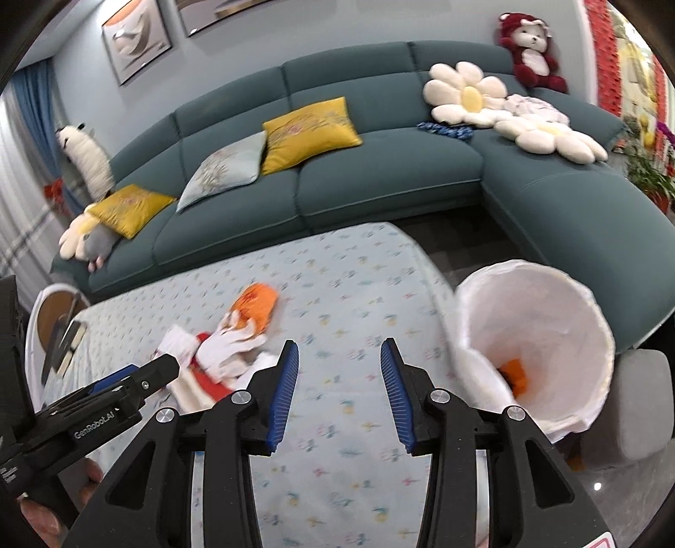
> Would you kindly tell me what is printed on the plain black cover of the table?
The table cover is not plain black; it is pale with a small, colourful scattered pattern.
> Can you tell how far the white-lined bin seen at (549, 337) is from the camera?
34.3 centimeters
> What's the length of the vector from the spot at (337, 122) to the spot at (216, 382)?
105.9 centimeters
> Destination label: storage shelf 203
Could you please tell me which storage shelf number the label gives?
The label gives storage shelf 203.
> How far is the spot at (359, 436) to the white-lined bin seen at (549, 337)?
36.3 centimeters
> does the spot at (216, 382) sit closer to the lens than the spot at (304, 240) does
yes
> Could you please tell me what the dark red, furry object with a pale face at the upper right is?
A stuffed toy bear
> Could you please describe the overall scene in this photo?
This is a living room with a long sofa holding cushions and soft toys, and framed pictures on the wall behind it. In front is a table with a patterned cover and a small pile of crumpled items. Black gripper jaws reach in from the bottom of the view.
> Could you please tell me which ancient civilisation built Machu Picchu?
Machu Picchu was built by the Inca civilisation.
